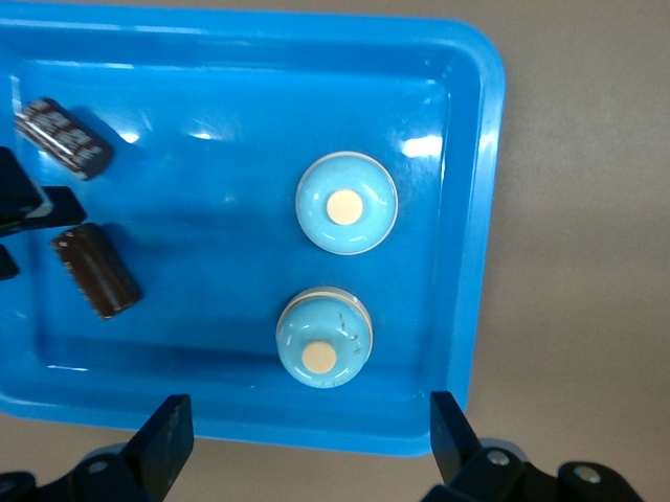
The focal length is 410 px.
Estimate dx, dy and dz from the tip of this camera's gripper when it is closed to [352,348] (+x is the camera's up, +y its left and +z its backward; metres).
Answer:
(0.002, -0.020, -0.081)

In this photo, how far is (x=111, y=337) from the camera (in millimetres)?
295

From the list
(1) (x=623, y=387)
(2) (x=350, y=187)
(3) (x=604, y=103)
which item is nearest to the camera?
(2) (x=350, y=187)

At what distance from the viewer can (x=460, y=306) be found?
0.24 metres

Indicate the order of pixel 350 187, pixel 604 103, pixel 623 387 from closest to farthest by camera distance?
1. pixel 350 187
2. pixel 604 103
3. pixel 623 387

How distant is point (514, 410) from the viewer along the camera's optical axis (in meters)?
0.28

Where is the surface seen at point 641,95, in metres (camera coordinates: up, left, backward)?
(0.096, -0.185, -0.245)

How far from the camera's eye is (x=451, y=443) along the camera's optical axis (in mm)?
119

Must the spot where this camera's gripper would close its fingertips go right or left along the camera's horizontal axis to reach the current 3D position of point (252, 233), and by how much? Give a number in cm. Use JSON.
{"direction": "left", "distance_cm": 4.6}

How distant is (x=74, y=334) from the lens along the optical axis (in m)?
0.30

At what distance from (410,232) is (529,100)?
0.11 meters

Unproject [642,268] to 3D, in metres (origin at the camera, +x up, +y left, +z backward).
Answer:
(-0.010, -0.199, -0.263)

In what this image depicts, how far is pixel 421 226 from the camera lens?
265mm

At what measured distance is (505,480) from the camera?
9.5 cm

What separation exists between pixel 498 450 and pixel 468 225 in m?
0.15

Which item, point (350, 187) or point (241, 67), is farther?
point (241, 67)

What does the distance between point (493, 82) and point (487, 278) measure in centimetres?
12.2

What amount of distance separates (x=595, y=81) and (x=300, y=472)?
0.33 meters

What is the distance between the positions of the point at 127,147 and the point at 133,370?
161 millimetres

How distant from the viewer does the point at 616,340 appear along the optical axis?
0.893ft

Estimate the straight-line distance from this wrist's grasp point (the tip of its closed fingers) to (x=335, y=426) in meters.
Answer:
0.12

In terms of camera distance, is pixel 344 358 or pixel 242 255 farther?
pixel 242 255

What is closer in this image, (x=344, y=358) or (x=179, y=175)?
(x=344, y=358)

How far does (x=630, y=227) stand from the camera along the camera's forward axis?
0.849ft

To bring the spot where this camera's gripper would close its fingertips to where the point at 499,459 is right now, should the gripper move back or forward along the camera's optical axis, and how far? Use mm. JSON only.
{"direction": "back", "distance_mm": 62}

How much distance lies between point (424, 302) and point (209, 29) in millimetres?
211

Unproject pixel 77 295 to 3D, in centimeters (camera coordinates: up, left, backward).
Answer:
(-3.1, 18.8, -29.1)
